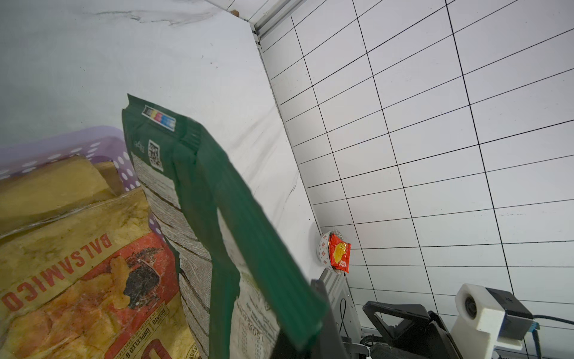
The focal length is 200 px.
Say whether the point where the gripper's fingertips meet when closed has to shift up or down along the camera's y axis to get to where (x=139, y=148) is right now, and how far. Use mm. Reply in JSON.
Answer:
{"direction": "up", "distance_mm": 66}

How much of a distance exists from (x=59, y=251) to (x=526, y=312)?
408 millimetres

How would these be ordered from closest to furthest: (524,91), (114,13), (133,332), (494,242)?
(133,332) < (114,13) < (524,91) < (494,242)

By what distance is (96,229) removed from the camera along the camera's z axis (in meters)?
0.183

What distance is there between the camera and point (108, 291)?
0.189 metres

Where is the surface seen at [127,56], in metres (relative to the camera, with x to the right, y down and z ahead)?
(-0.246, -0.169, 0.295)

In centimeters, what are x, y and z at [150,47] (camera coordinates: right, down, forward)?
(-23.4, -20.1, 32.6)

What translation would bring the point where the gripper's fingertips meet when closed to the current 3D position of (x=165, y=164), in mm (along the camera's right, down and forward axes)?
(-63, -58, 3)

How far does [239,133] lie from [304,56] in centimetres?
30.6

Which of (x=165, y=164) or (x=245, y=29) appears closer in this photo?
(x=165, y=164)

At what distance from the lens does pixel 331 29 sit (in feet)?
1.716

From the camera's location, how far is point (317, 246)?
1.973 feet

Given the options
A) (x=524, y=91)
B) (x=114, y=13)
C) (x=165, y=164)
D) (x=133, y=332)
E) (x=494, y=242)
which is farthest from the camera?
(x=494, y=242)

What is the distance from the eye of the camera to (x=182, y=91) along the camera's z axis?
0.355 meters

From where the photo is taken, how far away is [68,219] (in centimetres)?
17.2

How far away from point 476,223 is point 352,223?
29.7cm

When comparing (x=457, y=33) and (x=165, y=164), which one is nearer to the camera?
(x=165, y=164)

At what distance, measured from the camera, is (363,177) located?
58.2 cm

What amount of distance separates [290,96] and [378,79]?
0.256 meters

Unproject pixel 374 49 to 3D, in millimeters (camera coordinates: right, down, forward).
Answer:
(196, -299, 491)

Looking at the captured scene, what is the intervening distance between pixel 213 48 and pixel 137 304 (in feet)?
1.473

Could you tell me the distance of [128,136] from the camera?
115mm

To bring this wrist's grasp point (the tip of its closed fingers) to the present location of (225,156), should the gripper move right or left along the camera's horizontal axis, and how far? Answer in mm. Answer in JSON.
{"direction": "left", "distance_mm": 30}

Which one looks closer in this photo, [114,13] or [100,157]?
[100,157]

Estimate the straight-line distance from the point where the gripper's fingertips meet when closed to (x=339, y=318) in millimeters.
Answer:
618

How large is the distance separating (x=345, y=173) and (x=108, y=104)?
531mm

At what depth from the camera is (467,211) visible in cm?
48.1
